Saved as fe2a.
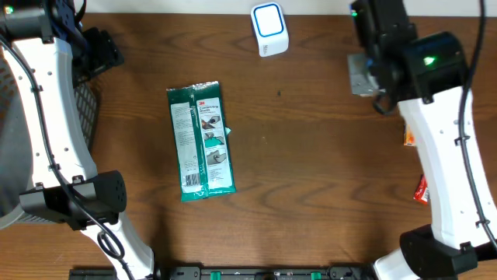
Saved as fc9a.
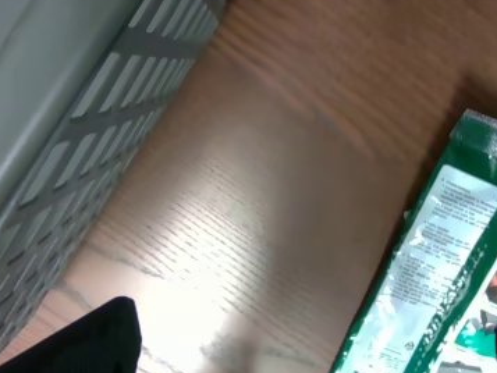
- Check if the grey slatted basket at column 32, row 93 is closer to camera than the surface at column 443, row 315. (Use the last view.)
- yes
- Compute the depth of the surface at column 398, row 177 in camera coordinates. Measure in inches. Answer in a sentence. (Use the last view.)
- Relative to the camera, the surface at column 398, row 177 sits at a depth of 14.2 in.
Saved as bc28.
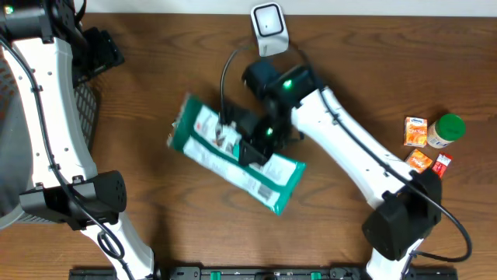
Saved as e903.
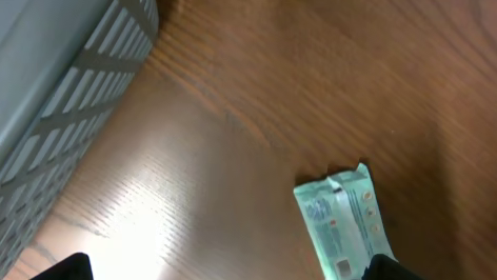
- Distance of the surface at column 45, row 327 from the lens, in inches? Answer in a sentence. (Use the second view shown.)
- The depth at the surface at column 45, row 327 is 16.9 in.
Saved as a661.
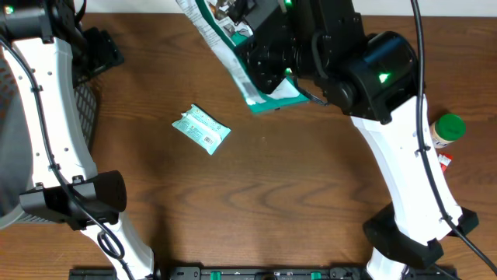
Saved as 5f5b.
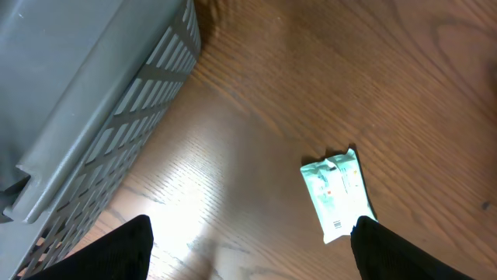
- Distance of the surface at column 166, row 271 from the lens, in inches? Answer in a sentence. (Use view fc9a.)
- Relative to the camera, the surface at column 166, row 271 sits at a depth of 15.9 in.
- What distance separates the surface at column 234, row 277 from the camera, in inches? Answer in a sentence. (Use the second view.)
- Measured from the camera, the surface at column 234, row 277 is 15.6 in away.
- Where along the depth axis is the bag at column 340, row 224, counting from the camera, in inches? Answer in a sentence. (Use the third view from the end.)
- Seen from the camera, the bag at column 340, row 224 lies at a depth of 14.7 in.
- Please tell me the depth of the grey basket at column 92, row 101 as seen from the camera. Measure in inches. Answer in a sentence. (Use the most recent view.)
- Measured from the camera, the grey basket at column 92, row 101 is 4.3 in away.
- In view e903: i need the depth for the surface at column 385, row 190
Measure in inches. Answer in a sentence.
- Along the camera's viewing axis, the surface at column 385, row 190 is 15.6 in out.
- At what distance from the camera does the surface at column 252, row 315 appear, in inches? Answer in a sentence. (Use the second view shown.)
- The z-distance from the camera to the surface at column 252, row 315 is 15.8 in.
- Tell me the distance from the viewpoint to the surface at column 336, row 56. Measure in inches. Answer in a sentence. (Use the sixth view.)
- In camera coordinates, the surface at column 336, row 56 has a depth of 14.2 in.
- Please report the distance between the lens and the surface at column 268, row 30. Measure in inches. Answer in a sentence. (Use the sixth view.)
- In camera coordinates, the surface at column 268, row 30 has a depth of 14.0 in.
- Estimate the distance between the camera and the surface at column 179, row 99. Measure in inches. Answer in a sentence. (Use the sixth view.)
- Looking through the camera, the surface at column 179, row 99 is about 14.4 in away.
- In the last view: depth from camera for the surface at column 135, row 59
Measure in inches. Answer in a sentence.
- The camera is separated from the surface at column 135, row 59 by 4.5 in.
